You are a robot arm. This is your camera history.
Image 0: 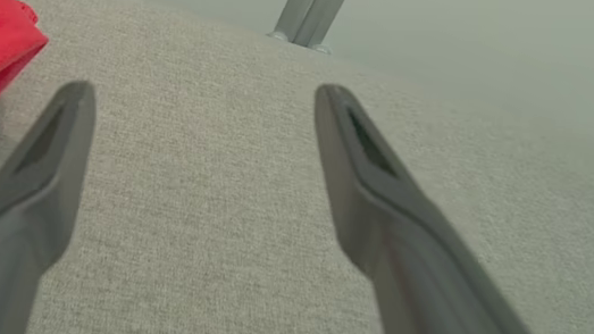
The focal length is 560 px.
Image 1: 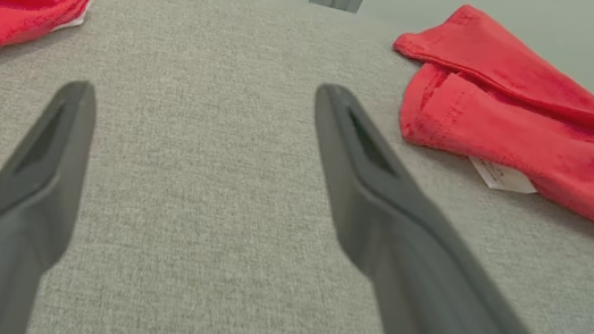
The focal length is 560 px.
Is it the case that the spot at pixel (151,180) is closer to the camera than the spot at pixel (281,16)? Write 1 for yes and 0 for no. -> 1
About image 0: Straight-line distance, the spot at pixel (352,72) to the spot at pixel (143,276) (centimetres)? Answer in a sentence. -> The distance separating the spot at pixel (352,72) and the spot at pixel (143,276) is roughly 29.8 cm.
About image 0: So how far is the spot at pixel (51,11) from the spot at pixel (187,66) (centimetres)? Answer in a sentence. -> Measured in 3D, the distance from the spot at pixel (51,11) to the spot at pixel (187,66) is 10.2 cm.
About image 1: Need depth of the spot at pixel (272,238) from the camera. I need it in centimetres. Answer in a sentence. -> The distance from the camera to the spot at pixel (272,238) comes out to 24.5 cm.
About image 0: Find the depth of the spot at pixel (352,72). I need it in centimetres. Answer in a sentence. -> The distance from the camera to the spot at pixel (352,72) is 47.9 cm.
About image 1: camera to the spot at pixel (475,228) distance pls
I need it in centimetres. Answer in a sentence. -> Seen from the camera, the spot at pixel (475,228) lies at a depth of 29.7 cm.
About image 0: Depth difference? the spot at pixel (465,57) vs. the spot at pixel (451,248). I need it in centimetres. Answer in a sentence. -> The offset in depth of the spot at pixel (465,57) relative to the spot at pixel (451,248) is 76.6 cm.
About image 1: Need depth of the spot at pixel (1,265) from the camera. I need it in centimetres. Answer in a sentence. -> Seen from the camera, the spot at pixel (1,265) lies at a depth of 6.7 cm.
